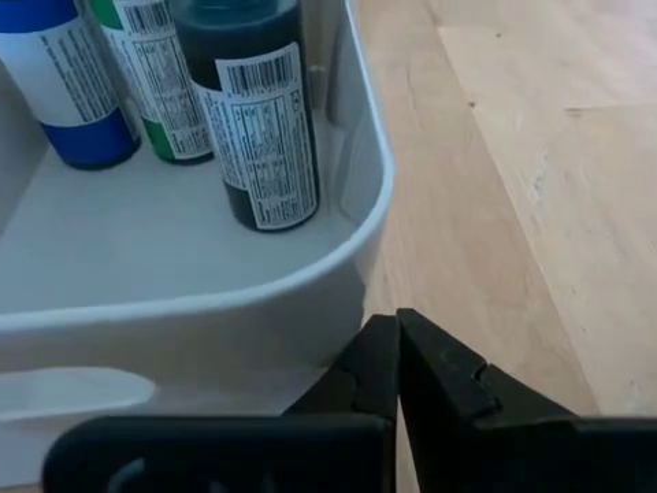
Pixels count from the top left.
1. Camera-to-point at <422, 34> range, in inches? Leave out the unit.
11.1
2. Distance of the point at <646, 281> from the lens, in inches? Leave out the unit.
5.9
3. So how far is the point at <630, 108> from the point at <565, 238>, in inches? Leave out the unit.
4.3
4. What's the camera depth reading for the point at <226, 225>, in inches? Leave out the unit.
6.7
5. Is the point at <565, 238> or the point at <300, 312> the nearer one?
point at <300, 312>
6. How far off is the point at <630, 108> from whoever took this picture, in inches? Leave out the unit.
8.6
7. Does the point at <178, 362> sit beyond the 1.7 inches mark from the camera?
yes
